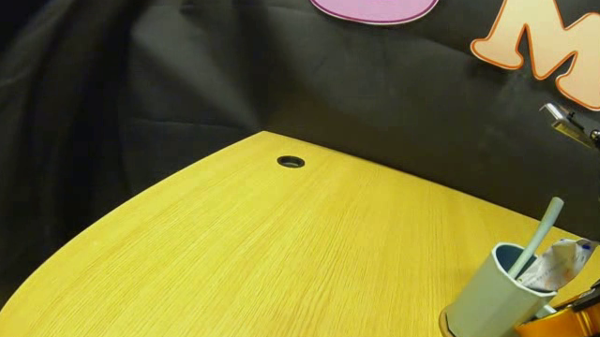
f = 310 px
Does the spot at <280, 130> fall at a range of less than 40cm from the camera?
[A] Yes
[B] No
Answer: B
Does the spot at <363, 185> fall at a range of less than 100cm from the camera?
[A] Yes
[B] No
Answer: A
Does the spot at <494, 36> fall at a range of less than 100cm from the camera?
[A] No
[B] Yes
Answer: B
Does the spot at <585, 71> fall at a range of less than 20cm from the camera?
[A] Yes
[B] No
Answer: B
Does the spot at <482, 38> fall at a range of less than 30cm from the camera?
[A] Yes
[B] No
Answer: B
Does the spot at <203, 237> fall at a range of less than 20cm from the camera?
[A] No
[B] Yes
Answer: A
